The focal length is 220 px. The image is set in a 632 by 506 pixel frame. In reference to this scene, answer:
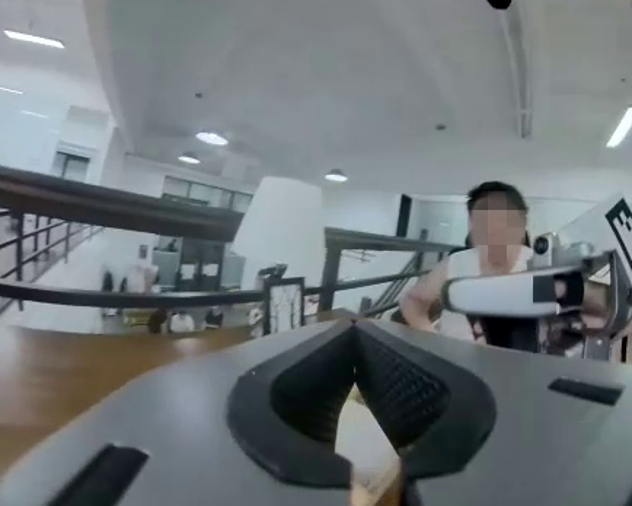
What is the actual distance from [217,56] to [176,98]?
5.188ft

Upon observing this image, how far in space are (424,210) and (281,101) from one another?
4546mm

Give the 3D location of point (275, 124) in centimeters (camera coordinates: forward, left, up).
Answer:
(415.8, 92.3, 264.6)

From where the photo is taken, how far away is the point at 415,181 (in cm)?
489.0

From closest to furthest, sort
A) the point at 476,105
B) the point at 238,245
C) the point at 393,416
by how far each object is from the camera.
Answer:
the point at 393,416
the point at 238,245
the point at 476,105

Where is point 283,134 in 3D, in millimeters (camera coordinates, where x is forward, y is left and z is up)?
(4572, 818, 2639)

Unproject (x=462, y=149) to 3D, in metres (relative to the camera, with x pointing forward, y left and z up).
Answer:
(3.731, -3.135, 2.174)

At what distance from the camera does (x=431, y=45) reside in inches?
67.43

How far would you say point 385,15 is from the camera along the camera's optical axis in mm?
1472

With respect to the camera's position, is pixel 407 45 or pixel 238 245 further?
pixel 407 45

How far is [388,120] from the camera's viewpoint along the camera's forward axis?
11.399 ft

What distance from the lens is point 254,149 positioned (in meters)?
5.370

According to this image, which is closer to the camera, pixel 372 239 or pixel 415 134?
pixel 372 239

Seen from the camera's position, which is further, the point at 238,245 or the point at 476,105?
the point at 476,105

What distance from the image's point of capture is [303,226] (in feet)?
1.532

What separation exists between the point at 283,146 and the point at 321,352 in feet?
18.922

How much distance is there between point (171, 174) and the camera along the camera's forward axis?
5879 mm

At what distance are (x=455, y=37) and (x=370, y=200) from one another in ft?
14.732

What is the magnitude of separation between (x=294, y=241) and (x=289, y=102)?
3970 millimetres

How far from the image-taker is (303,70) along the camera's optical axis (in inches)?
101.72

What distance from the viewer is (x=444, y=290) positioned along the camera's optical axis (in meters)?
0.143

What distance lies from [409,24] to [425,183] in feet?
12.413

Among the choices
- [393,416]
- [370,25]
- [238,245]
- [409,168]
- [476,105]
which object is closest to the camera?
[393,416]
